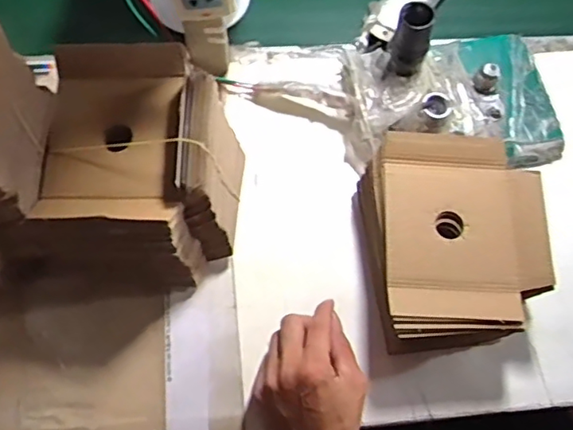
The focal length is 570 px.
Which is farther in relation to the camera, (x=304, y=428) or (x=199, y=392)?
(x=199, y=392)

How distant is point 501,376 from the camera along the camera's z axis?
551 mm

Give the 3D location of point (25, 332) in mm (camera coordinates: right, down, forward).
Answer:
(-245, 110, 538)

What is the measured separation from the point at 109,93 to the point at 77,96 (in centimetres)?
2.8

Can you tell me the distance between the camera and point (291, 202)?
60.5cm

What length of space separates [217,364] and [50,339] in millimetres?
159

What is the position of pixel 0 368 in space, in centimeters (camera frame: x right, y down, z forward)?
(-26.1, 14.0, 52.4)

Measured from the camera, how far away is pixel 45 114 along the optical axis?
18.99 inches

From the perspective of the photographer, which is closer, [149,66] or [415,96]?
[149,66]

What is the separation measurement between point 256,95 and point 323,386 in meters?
0.33

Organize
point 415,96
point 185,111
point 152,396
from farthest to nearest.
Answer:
point 415,96, point 152,396, point 185,111

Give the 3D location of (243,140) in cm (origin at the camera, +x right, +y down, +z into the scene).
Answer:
(-4.7, -8.0, 61.7)

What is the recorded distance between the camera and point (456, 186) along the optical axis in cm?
53.7

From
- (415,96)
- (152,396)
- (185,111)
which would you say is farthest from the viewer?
(415,96)

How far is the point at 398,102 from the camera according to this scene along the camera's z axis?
0.60 meters

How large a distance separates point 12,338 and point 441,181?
42.5 cm

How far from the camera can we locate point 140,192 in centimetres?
47.1

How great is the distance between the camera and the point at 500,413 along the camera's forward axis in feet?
1.78

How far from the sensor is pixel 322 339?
496 mm

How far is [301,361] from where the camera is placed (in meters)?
0.47

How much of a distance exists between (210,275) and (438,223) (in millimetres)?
222

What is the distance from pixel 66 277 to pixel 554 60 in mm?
624

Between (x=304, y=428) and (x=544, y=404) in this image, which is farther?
(x=544, y=404)
